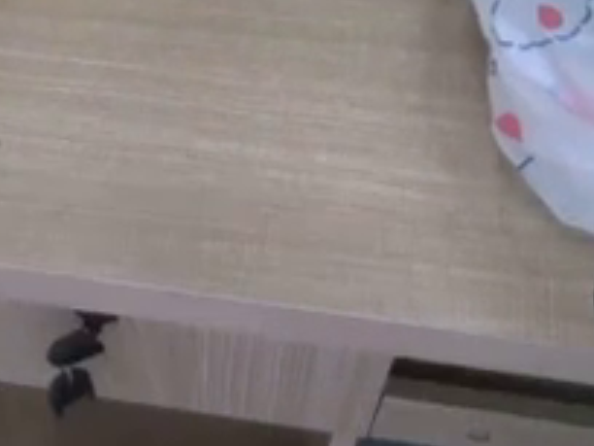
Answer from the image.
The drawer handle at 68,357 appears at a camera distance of 44cm.
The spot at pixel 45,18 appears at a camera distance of 50cm.
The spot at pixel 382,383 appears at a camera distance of 49cm.
